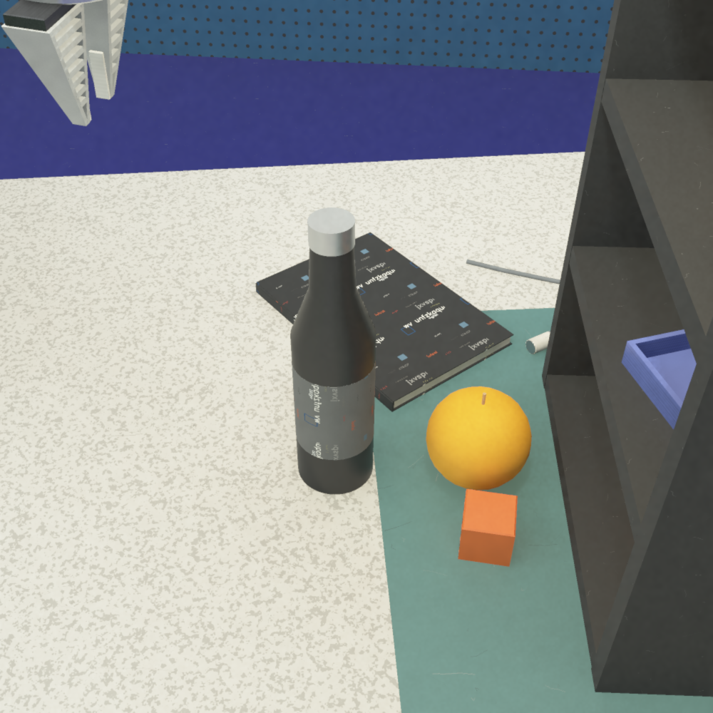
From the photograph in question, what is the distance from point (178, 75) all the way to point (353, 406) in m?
2.776

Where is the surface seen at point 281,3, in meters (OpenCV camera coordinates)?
(-0.258, -1.223, 3.111)

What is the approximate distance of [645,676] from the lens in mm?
558

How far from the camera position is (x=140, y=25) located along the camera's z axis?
10.521 feet

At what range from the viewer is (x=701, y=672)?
1.811 ft

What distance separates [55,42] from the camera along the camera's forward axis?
424mm

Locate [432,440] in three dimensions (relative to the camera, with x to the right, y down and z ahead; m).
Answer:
(0.057, 0.063, 0.673)

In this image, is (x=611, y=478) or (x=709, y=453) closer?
(x=709, y=453)

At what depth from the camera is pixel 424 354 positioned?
0.798 m

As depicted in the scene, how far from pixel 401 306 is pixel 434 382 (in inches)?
3.92

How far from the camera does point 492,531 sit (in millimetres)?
622

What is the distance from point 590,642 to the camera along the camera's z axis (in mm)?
593

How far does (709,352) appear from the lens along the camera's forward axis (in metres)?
0.391

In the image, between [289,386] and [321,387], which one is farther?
[289,386]

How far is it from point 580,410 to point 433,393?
0.124m

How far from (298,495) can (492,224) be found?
42.4 cm

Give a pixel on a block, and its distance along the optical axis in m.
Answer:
(488, 527), 0.625 m

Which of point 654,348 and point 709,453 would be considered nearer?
point 709,453
